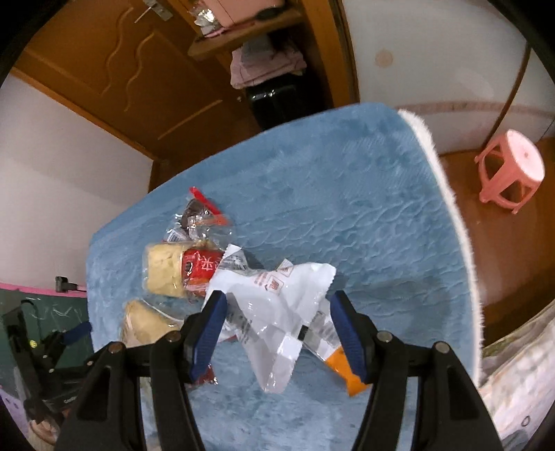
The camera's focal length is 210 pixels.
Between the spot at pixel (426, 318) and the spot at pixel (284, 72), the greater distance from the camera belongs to the spot at pixel (284, 72).
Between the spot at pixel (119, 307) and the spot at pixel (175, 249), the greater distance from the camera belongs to the spot at pixel (119, 307).
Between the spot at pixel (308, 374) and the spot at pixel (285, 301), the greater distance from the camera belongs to the spot at pixel (308, 374).
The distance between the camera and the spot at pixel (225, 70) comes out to 0.831m.
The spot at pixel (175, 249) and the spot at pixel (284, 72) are 0.709m apart.
